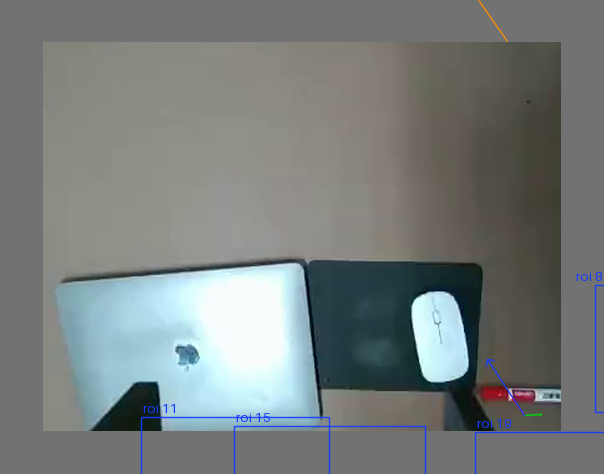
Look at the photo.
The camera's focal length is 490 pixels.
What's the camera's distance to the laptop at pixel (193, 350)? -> approximately 23.8 in
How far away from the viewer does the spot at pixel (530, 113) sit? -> approximately 20.7 in
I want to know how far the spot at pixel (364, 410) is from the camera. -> approximately 23.8 in
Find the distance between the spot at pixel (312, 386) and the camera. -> approximately 23.6 in
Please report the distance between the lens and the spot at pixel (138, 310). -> approximately 23.8 in
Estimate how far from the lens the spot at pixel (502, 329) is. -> approximately 22.4 in
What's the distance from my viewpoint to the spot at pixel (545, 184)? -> approximately 21.1 in
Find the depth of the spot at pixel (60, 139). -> approximately 23.0 in
